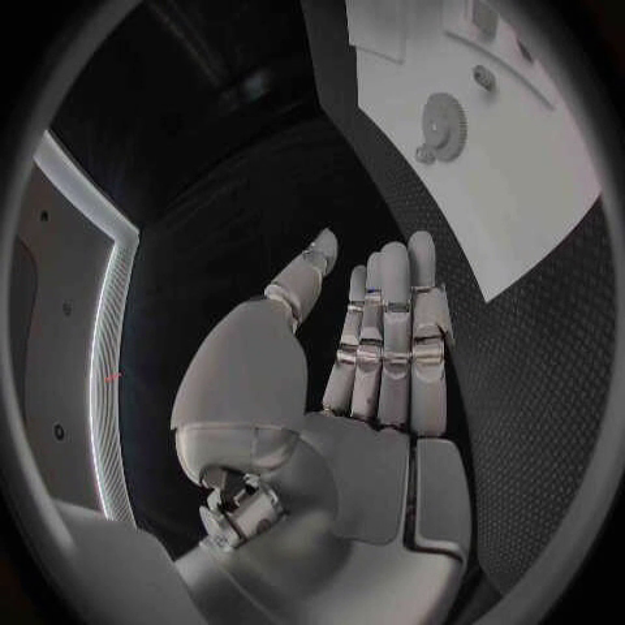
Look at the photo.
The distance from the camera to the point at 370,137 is 11.9 inches.
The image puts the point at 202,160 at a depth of 41.5 inches.
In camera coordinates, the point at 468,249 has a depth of 6.1 inches.
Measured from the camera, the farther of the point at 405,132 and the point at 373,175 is the point at 373,175.
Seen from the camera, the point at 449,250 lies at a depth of 7.6 inches.
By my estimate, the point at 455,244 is 7.0 inches from the camera.
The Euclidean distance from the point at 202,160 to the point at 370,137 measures 57.0 inches.
